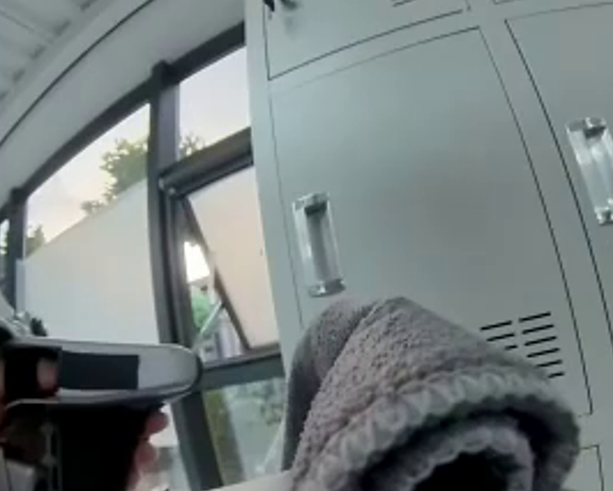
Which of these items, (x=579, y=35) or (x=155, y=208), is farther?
(x=155, y=208)

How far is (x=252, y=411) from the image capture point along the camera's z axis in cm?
127.0

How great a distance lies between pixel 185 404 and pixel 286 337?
1.13 m

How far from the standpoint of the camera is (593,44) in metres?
0.27

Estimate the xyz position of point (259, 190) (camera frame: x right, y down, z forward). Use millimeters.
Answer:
(-55, -64, 414)

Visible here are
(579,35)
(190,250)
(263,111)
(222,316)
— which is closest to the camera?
(579,35)

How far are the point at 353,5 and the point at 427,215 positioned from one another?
30.5 centimetres

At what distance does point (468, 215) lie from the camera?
0.976 ft

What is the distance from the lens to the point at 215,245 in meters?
1.48

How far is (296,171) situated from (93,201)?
6.634 ft

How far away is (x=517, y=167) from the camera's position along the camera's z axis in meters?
0.28

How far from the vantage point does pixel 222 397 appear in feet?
4.31

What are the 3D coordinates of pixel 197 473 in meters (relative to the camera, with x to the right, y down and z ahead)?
(-0.453, 0.843, 1.172)

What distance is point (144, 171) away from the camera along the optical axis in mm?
1787

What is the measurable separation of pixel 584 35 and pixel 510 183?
0.20 metres

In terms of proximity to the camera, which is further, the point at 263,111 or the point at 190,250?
the point at 190,250

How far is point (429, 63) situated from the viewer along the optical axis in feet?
1.14

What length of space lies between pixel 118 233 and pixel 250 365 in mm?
1078

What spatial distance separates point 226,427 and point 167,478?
0.47 m

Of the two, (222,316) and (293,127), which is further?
(222,316)

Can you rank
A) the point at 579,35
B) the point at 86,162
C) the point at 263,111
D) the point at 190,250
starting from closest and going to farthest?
1. the point at 579,35
2. the point at 263,111
3. the point at 190,250
4. the point at 86,162

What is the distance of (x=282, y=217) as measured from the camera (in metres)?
0.39

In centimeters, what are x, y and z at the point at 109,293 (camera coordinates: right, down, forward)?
(-102.6, 22.7, 175.3)
